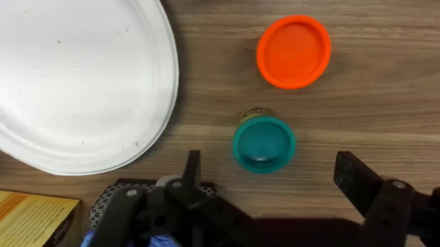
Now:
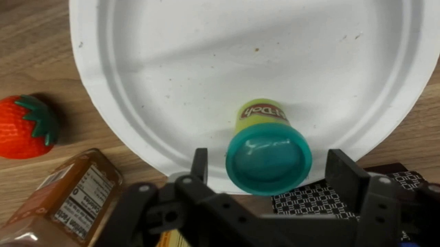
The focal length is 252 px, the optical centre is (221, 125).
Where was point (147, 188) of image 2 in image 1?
on the gripper
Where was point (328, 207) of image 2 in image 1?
hidden
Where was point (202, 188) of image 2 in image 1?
on the gripper
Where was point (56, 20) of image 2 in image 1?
out of view
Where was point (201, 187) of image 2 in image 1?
on the gripper
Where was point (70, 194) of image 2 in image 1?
out of view
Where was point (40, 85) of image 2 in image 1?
out of view
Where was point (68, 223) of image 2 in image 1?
out of view
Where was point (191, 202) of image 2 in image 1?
on the gripper
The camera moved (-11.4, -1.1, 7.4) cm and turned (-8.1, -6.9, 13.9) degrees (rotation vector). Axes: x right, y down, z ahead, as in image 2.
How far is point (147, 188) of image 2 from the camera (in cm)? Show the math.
Same point in image 1: it moves with the camera, so can't triangulate
Estimated depth ≈ 11.0 cm
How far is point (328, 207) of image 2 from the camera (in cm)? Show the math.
Same point in image 1: hidden, so can't triangulate
Estimated depth ≈ 18.6 cm
